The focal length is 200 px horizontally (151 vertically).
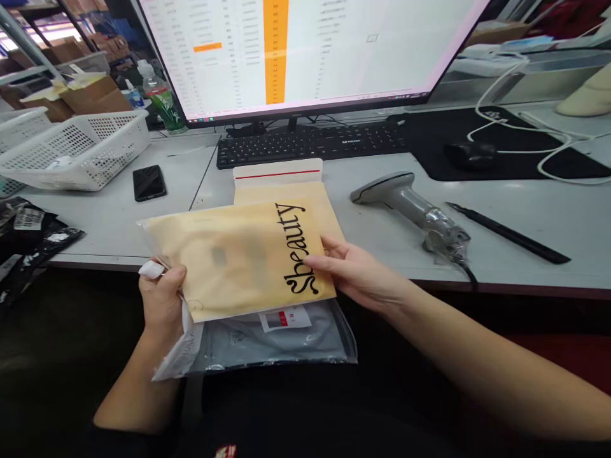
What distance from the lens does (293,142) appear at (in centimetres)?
51.4

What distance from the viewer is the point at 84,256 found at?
273 mm

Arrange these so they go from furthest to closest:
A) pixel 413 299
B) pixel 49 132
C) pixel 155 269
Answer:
pixel 49 132 → pixel 413 299 → pixel 155 269

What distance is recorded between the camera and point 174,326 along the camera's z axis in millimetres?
203

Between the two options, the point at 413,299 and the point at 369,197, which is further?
the point at 369,197

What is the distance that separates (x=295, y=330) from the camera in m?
0.31

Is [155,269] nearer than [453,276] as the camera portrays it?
Yes

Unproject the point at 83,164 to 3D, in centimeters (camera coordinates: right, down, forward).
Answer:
(-49.6, -19.9, 32.3)

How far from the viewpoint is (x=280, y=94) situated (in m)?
0.44

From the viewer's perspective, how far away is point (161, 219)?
0.649ft

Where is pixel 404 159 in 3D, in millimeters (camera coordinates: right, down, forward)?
(200, -198, 523)

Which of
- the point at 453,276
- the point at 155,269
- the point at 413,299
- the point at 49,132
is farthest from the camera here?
the point at 49,132

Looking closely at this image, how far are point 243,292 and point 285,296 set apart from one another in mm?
50

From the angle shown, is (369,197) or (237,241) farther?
(369,197)

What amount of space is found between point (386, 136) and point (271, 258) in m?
0.50

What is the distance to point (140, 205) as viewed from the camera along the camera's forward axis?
37.1 centimetres

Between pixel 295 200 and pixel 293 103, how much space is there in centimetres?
38.0

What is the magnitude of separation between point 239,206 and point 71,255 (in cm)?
38.3

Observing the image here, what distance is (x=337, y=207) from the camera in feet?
1.38

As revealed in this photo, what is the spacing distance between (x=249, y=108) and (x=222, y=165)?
177 mm

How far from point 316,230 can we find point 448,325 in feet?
0.56

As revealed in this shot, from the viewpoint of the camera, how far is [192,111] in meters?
0.41

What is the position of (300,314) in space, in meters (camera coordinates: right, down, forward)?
(-0.008, 0.150, 0.280)
